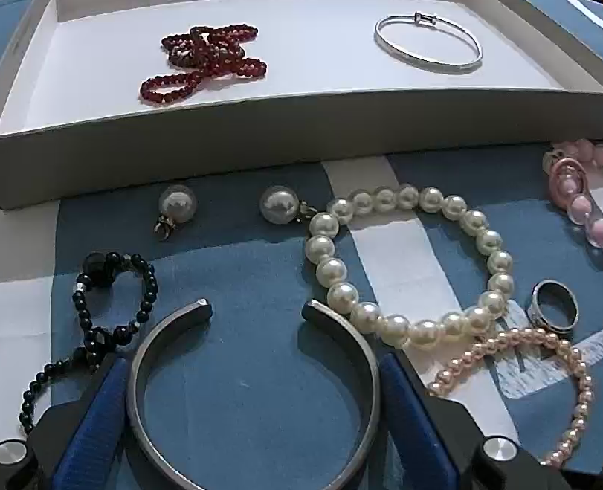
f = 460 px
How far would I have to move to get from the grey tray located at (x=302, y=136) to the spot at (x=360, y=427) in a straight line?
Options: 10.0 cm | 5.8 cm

10.0 cm

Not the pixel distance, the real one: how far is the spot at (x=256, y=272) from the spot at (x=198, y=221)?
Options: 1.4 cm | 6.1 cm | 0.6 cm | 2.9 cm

2.9 cm

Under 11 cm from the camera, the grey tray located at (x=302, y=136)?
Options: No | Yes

No

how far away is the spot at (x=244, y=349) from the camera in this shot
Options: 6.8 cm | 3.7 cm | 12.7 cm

12.7 cm

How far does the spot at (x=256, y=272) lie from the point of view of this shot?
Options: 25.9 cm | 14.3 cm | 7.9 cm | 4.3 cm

14.3 cm

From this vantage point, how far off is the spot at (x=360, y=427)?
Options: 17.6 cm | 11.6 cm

11.6 cm

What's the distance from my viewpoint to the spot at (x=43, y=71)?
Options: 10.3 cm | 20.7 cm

20.7 cm

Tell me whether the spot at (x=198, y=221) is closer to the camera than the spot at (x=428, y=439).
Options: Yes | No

No

